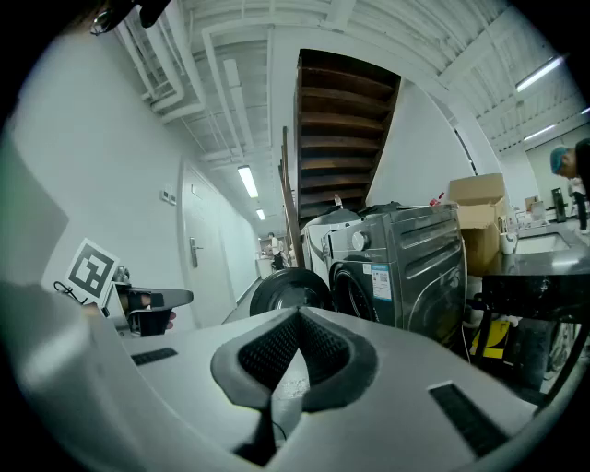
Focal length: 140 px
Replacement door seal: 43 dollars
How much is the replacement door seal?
43 dollars
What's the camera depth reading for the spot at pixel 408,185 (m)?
about 1.51 metres
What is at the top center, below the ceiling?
a staircase seen from below
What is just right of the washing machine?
an open box
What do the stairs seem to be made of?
wood
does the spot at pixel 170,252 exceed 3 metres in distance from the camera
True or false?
false
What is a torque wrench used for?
It tightens bolts or nuts to a specific torque.
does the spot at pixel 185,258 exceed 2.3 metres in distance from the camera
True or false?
false
